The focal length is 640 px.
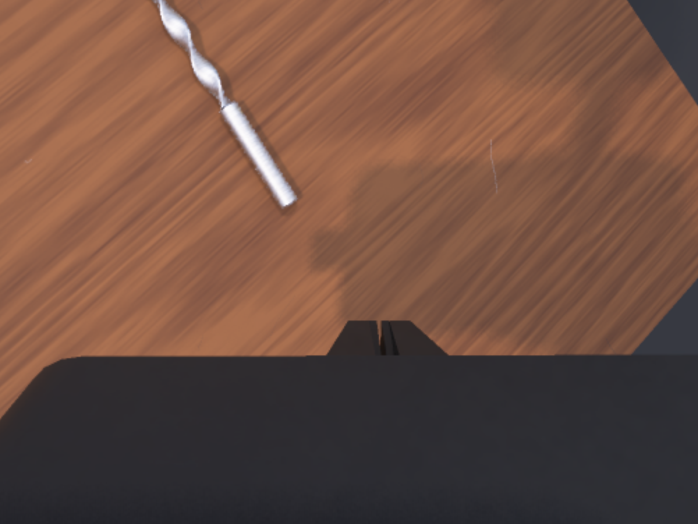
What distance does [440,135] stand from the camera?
0.264 m

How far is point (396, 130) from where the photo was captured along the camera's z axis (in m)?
0.259

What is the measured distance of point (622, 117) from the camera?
11.44 inches

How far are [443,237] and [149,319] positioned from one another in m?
0.121

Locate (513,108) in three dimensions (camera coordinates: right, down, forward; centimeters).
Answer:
(7.0, -6.6, 27.4)

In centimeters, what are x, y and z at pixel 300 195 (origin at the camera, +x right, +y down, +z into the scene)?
(-1.9, -2.6, 24.7)

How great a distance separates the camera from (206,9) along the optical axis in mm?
237

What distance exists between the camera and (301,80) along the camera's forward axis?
0.812 ft

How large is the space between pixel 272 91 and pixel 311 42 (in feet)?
0.082

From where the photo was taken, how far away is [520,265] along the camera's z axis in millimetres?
275

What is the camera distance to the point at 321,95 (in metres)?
0.250

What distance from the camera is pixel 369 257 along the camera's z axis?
255 millimetres

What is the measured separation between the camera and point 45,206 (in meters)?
0.221

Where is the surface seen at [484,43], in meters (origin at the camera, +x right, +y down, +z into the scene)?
(0.057, -0.091, 0.270)
